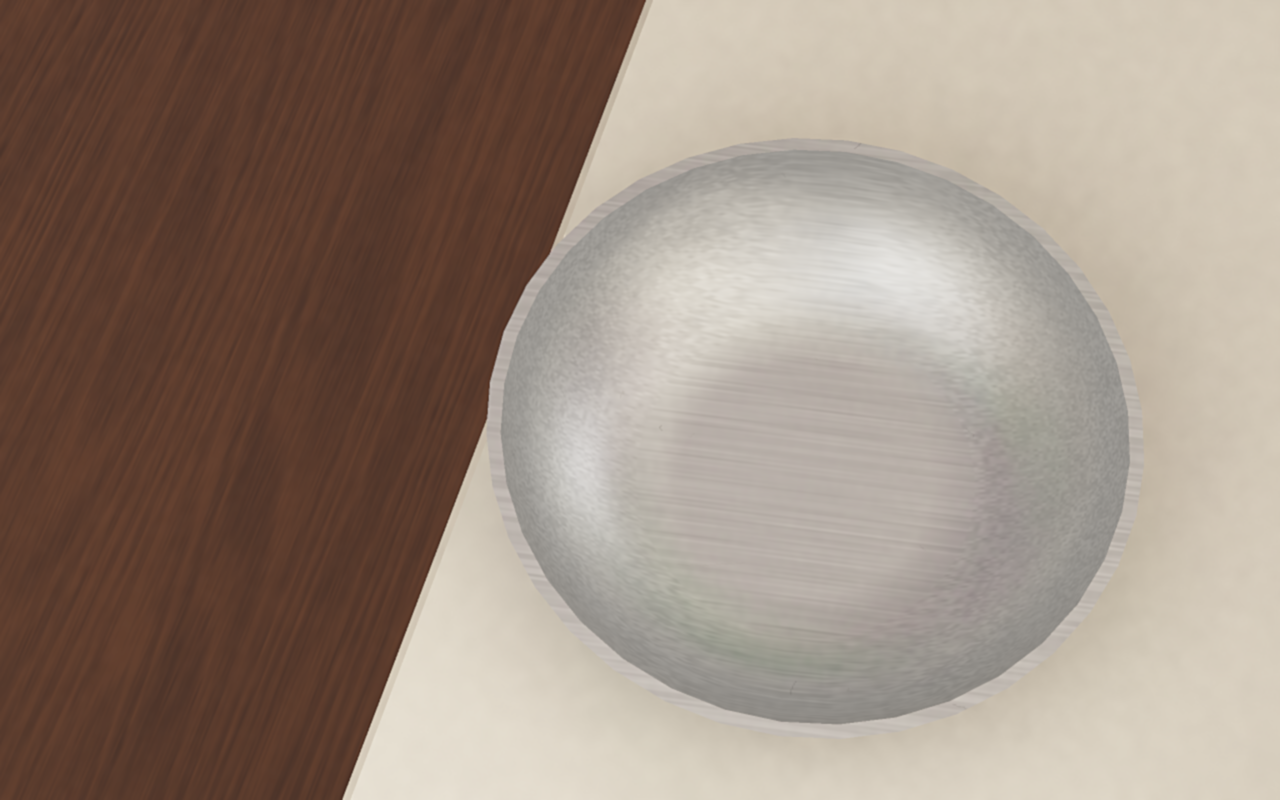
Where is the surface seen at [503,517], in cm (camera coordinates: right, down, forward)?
(-2.8, 2.4, 53.0)

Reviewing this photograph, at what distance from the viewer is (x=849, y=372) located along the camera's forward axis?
1.899 feet

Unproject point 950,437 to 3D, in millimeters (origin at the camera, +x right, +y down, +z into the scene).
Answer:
(70, 8, 572)

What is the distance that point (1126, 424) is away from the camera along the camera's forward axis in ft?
1.778

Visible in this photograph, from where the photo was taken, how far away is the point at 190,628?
4.146ft

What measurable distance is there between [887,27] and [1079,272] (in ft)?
0.322

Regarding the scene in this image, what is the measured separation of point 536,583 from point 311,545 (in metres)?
0.773

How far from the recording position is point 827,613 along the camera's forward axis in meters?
0.554

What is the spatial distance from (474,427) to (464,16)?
0.250 metres

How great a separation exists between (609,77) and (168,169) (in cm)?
24.4

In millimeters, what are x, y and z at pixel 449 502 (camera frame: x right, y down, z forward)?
(-97, 52, 1293)

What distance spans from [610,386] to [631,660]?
0.072m

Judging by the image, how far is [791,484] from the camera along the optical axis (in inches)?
22.32

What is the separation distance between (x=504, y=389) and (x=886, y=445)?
8.9 cm

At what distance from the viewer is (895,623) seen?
1.813 feet

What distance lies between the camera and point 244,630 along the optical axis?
4.145 ft

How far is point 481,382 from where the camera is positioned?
4.336ft

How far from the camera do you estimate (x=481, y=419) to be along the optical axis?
51.68 inches
